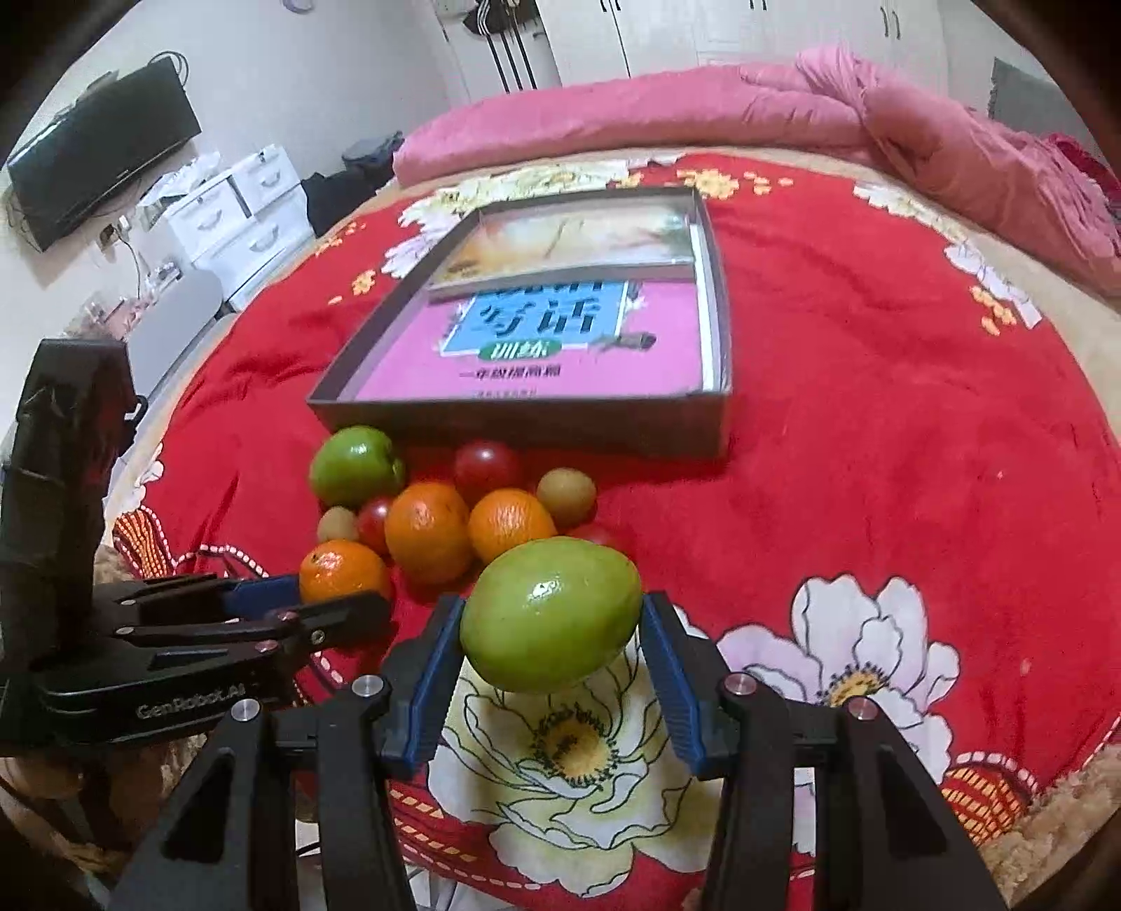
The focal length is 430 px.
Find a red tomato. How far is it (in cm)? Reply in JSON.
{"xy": [484, 466], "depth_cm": 18.2}
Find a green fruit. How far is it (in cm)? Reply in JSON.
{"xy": [551, 612], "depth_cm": 9.8}
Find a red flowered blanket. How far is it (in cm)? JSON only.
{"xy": [904, 532], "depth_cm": 12.9}
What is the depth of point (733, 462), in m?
0.172
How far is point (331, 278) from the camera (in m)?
0.409
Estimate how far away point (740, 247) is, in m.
0.271
